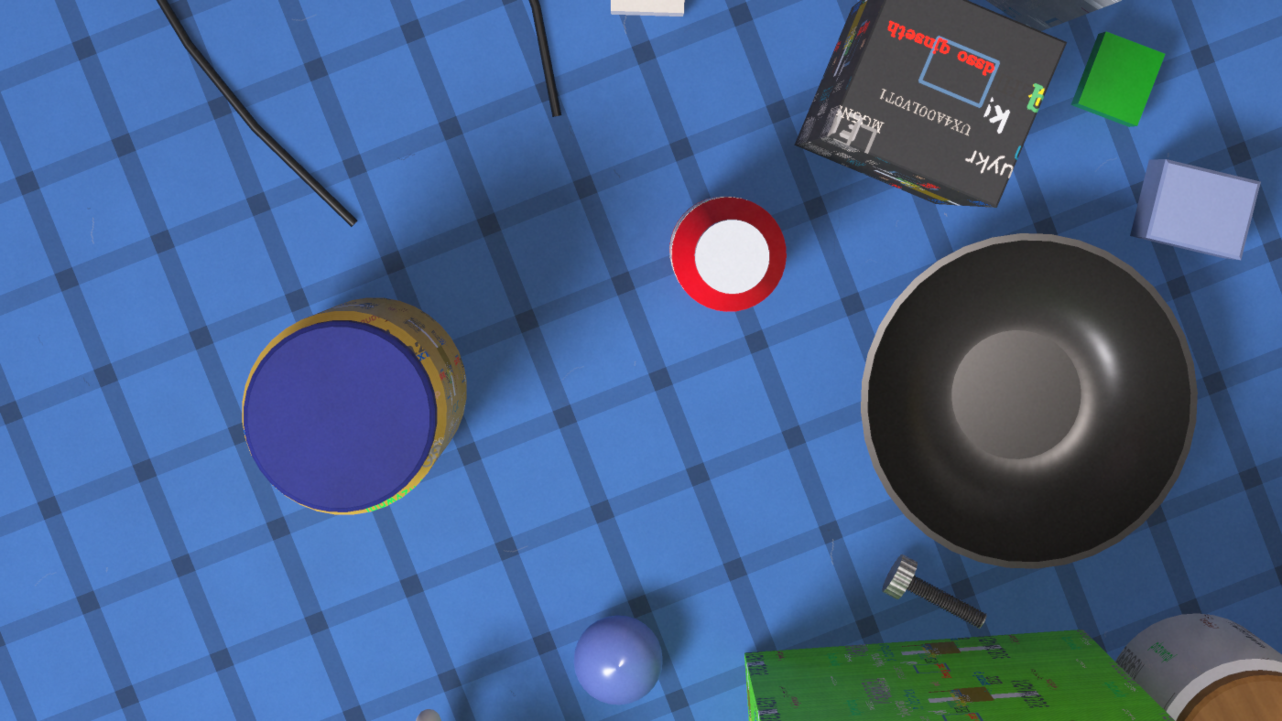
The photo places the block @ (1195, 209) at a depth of 111.9 centimeters.
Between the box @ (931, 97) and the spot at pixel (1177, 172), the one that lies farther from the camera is the spot at pixel (1177, 172).
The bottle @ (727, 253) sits 104.5 centimeters from the camera.
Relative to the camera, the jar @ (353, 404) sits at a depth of 101.3 centimeters.
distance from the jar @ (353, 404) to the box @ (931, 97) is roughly 25.5 centimeters
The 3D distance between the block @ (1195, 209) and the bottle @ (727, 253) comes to 22.0 centimeters.
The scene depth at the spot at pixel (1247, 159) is 115.7 centimeters.
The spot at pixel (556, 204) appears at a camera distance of 115.8 centimeters.
